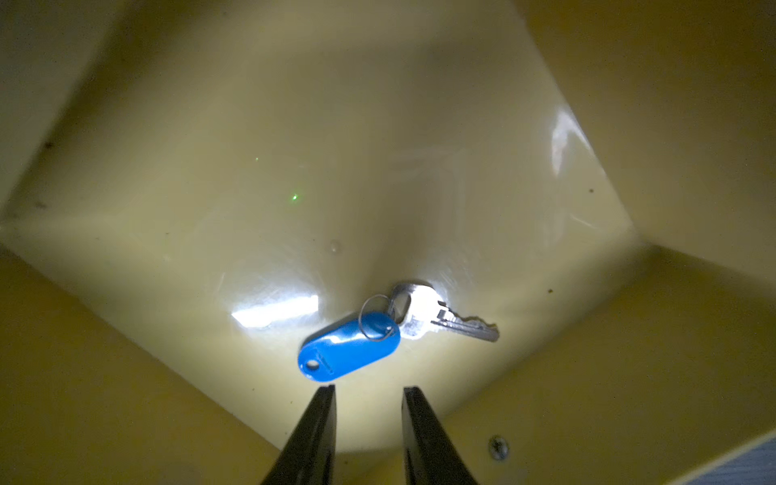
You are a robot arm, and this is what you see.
| gripper advance needed to reach the blue tag | 24 millimeters |
| lateral and vertical TCP move to the metal key | 23 millimeters to the right; 8 millimeters up |
| the blue tag left-right relation to gripper | left |
